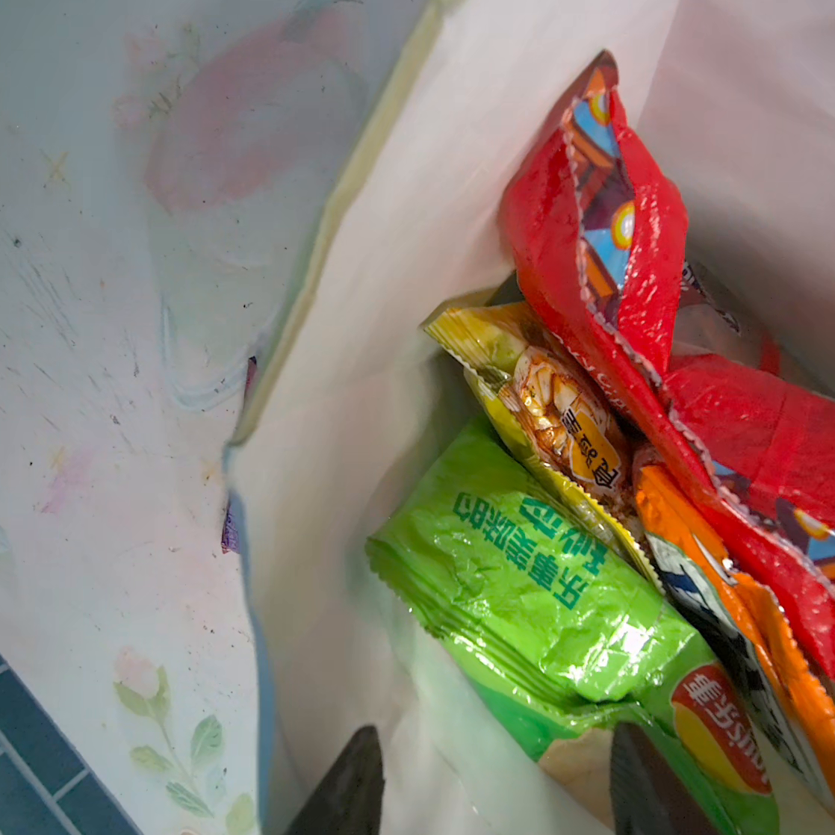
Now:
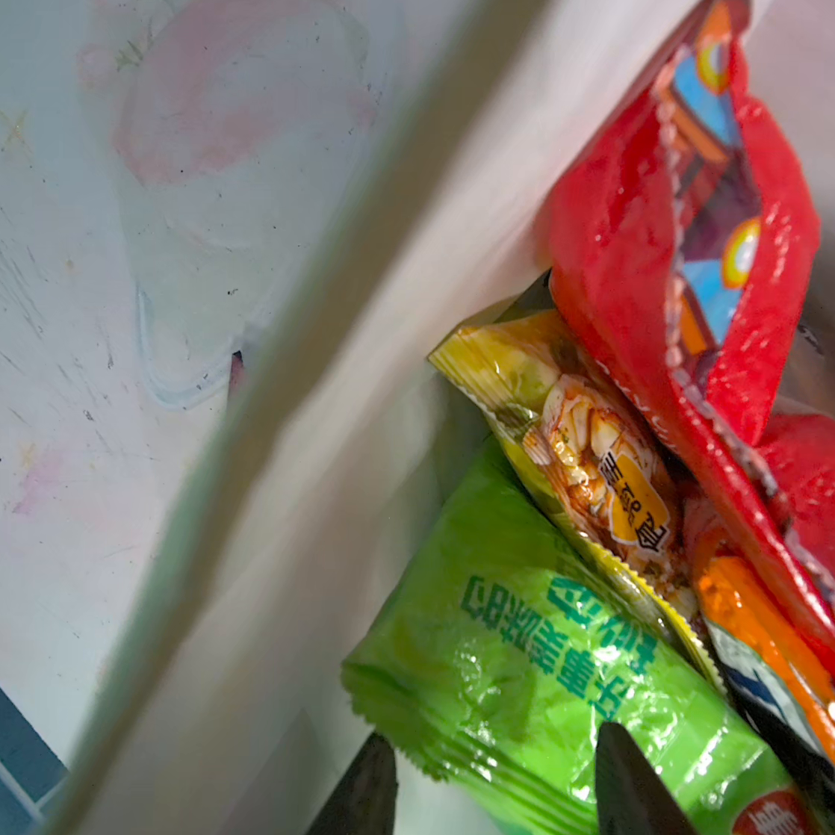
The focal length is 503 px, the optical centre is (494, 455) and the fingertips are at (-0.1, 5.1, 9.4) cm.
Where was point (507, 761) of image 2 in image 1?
[491, 632]
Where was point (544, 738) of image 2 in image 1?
[519, 617]
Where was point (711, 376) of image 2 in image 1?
[620, 315]
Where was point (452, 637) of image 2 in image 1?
[446, 531]
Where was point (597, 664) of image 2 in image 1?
[560, 566]
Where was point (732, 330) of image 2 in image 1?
[628, 280]
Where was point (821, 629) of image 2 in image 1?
[707, 496]
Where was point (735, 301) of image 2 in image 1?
[626, 258]
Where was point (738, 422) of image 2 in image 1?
[645, 350]
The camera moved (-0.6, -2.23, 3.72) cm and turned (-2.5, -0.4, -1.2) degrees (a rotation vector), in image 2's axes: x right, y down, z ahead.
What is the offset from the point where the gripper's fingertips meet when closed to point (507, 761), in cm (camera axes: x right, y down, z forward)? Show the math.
Same point in image 1: (491, 632)
Lens distortion: small
Corrected for the turn = (491, 632) rotated by (2.5, 0.4, 1.2) degrees = (491, 608)
Shift in y = 608 − 761 = -153 px
Pixels from centre = 608 − 455 = 153 px
Depth = (focal length × move down − pixels from centre × move ahead) ÷ shift = (503 × (-2.23) − 153 × 3.72) ÷ (-153) = (-1121.69 − 569.16) ÷ (-153) = -1690.85 ÷ (-153) = 11.1 cm
Right of the camera ≈ 0.3 cm
Down from the camera ≈ 6.3 cm
From the fingertips = (right, down, depth) − fingertips = (0.3, 6.3, 11.1) − (-0.1, 5.1, 9.4) = (0.4, 1.2, 1.7) cm
Would closing now pinch that exact spot? maybe
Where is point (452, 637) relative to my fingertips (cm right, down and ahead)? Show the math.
Same point in image 1: (446, 531)
Lens distortion: small
Corrected for the turn = (446, 531) rotated by (2.5, 0.4, 1.2) degrees = (448, 508)
Shift in y = 508 − 637 = -129 px
Pixels from centre = 508 − 455 = 53 px
Depth = (focal length × move down − pixels from centre × move ahead) ÷ shift = (503 × (-2.23) − 53 × 3.72) ÷ (-129) = (-1121.69 − 197.16) ÷ (-129) = -1318.85 ÷ (-129) = 10.2 cm
Right of the camera ≈ -0.8 cm
Down from the camera ≈ 3.4 cm
From the fingertips = (right, down, depth) − fingertips = (-0.8, 3.4, 10.2) − (-0.1, 5.1, 9.4) = (-0.7, -1.7, 0.8) cm
Would closing now pinch that exact spot? maybe
